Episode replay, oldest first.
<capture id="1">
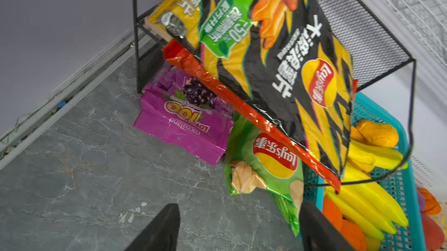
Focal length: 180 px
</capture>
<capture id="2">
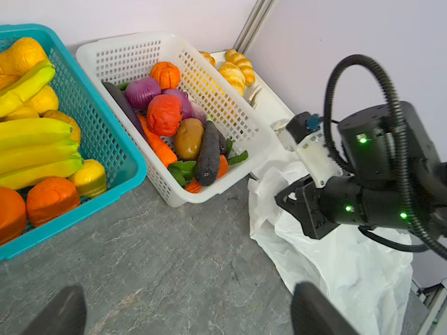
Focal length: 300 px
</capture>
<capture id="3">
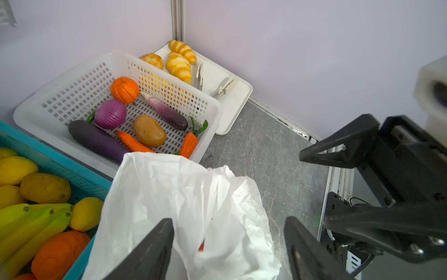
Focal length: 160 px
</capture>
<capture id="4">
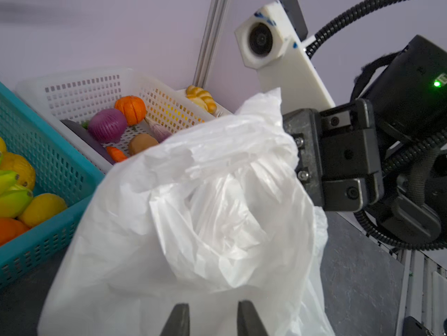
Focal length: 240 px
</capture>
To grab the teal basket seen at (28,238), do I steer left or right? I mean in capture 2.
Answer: left
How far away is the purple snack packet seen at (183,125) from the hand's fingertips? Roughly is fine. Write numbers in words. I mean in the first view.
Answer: one hundred seventy millimetres
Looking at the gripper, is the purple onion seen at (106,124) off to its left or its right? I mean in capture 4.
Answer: left
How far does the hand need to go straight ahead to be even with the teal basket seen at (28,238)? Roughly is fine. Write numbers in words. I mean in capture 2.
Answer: one hundred eighty-six millimetres
